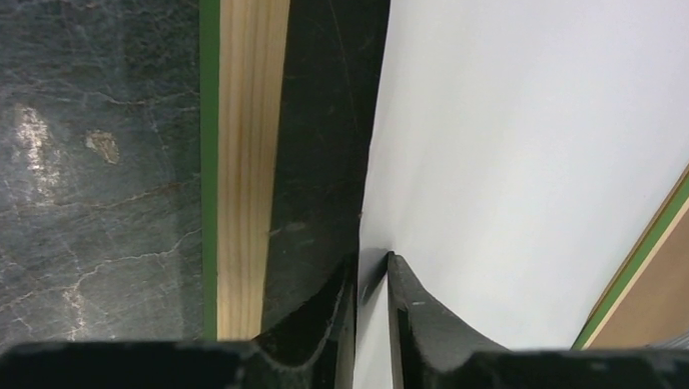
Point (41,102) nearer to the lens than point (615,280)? yes
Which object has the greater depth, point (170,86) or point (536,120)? point (536,120)
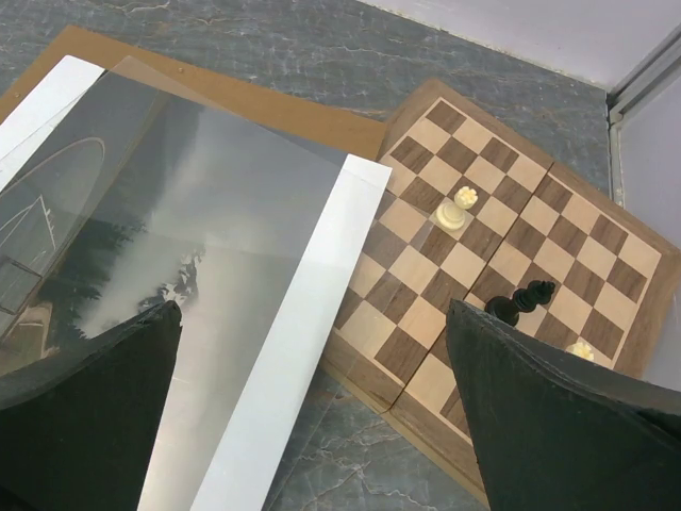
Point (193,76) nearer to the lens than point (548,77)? yes
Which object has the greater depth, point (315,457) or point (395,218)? point (395,218)
